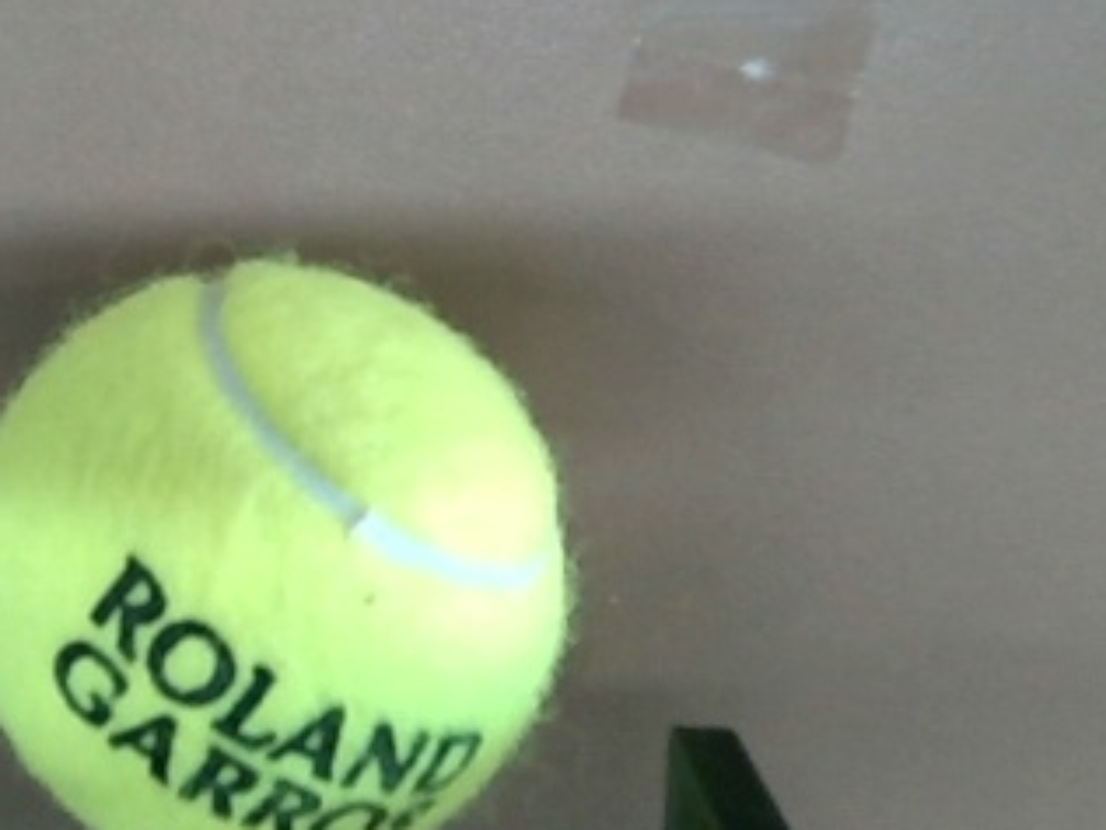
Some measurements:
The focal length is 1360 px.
Can the hand, opened 90 millimeters, get around the yellow-green tennis ball? Answer yes or no.

Yes

